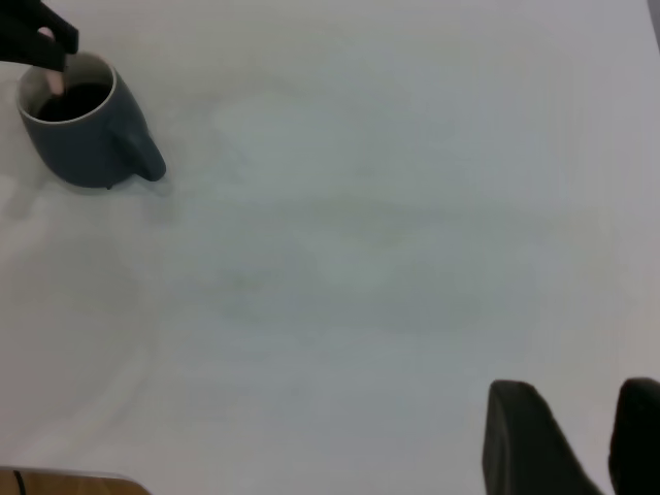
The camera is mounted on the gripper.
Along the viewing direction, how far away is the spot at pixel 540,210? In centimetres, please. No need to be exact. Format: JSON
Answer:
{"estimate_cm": 56}
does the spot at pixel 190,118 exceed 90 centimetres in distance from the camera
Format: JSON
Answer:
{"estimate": false}
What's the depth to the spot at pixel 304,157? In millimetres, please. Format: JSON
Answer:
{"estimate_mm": 585}
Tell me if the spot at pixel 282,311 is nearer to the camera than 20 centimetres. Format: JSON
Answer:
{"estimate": false}
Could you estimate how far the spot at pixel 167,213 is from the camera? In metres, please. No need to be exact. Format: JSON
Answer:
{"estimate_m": 0.55}
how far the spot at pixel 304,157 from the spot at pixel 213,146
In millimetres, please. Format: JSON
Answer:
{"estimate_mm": 86}
